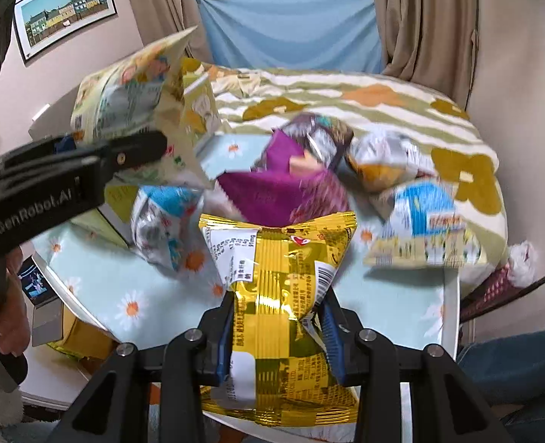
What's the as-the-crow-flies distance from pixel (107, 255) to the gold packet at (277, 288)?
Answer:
About 319 millimetres
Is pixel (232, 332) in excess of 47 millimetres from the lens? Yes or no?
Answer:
Yes
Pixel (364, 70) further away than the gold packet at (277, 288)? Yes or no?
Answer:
Yes
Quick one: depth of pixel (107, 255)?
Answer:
About 289 millimetres
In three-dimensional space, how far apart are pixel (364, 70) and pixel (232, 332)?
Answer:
About 1675 millimetres
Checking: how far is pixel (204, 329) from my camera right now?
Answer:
About 78 millimetres
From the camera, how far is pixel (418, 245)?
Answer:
About 176 millimetres
